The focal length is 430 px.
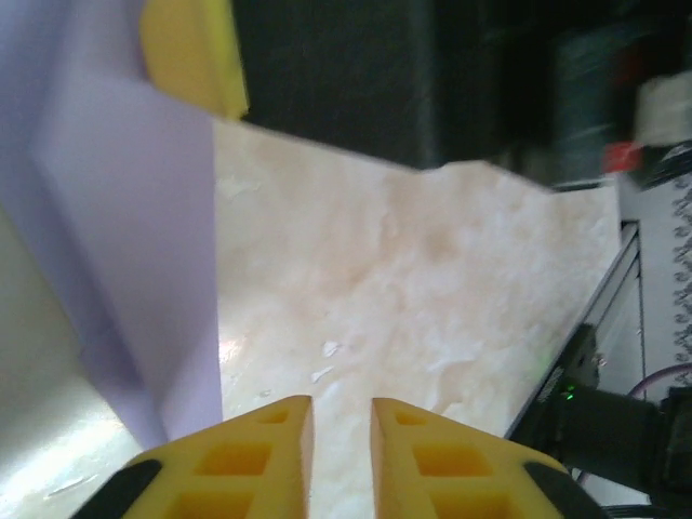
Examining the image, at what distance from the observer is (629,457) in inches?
10.94

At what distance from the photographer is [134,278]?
0.376 feet

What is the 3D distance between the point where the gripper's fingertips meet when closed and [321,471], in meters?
0.089

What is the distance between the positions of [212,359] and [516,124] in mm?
106

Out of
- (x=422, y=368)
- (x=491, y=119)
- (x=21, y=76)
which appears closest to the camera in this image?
(x=491, y=119)

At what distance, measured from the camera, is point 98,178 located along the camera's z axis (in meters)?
0.107

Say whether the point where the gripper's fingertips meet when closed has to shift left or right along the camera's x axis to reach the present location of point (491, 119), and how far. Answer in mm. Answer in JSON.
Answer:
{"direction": "right", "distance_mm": 26}

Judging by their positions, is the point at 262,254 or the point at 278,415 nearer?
the point at 278,415

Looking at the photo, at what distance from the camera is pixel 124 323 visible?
114 mm

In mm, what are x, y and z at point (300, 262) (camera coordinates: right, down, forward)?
(-14, 0, 154)

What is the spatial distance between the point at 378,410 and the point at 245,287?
71mm

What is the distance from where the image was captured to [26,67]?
0.096 meters

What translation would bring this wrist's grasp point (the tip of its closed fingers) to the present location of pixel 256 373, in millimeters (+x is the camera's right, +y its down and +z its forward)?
(-29, 3, 50)

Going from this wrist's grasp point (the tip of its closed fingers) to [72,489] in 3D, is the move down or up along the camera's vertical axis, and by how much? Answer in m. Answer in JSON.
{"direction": "down", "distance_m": 0.023}

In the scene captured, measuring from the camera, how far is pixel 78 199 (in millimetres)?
104

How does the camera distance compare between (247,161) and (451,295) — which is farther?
(451,295)

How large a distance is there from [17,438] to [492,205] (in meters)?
0.241

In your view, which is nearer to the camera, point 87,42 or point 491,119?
point 491,119

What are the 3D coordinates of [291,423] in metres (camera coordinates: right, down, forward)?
(-0.009, 0.029, 0.077)

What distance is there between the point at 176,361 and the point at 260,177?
6.3cm

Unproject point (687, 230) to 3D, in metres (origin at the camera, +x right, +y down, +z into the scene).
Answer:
(0.406, -0.038, 0.490)

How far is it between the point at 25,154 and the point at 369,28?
83 mm

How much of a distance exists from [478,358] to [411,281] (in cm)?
8.5

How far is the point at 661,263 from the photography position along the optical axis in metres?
0.523

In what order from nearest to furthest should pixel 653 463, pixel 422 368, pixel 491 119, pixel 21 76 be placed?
pixel 491 119 < pixel 21 76 < pixel 422 368 < pixel 653 463

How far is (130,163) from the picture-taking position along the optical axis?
0.112 metres

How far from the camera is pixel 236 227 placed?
0.136 m
